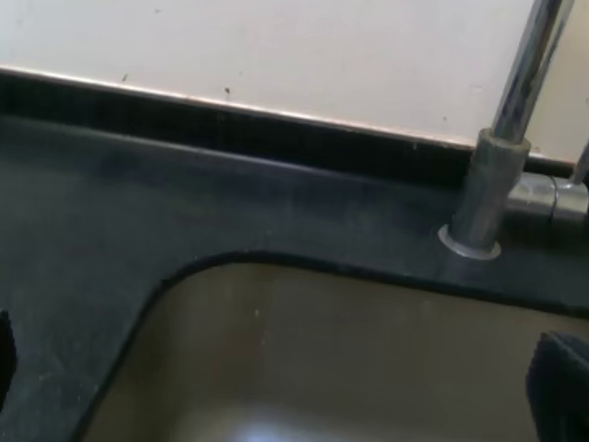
### How far is the faucet located at x=503, y=189 laterally from where the fingertips are, in cm?
16.4 cm right

### I need the approach-axis distance from the fingertips to the faucet located at x=503, y=189. In cm, please.
about 26.4 cm

